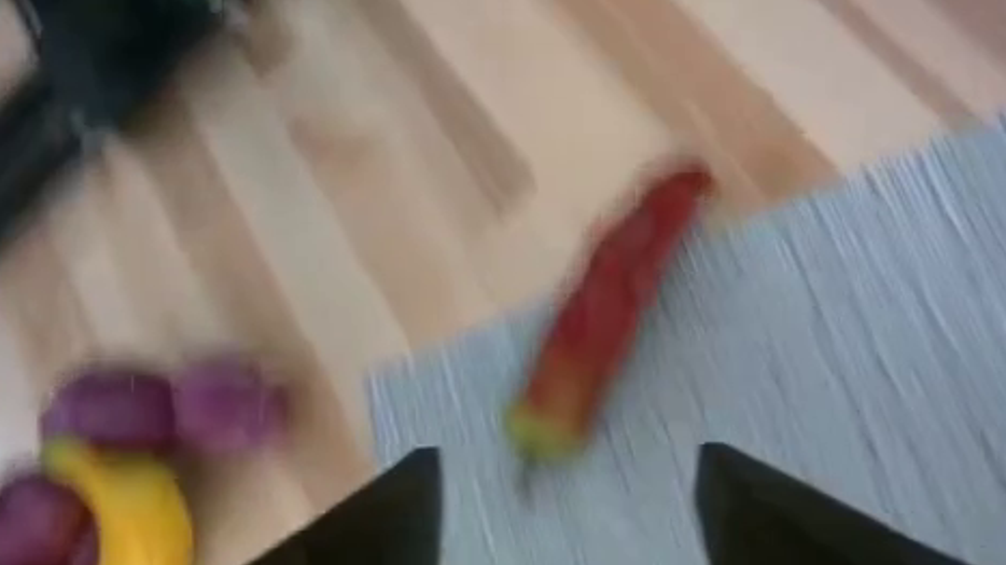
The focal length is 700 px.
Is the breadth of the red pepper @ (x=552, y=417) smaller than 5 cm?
yep
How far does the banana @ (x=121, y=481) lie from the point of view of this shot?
From the viewpoint of this photo, the banana @ (x=121, y=481) is 29.0 cm away.
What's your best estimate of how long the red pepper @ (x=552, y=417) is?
Based on the photo, the length of the red pepper @ (x=552, y=417) is estimated at 12.2 cm.
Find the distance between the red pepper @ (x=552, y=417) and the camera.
In camera coordinates, the red pepper @ (x=552, y=417) has a depth of 25.1 cm.
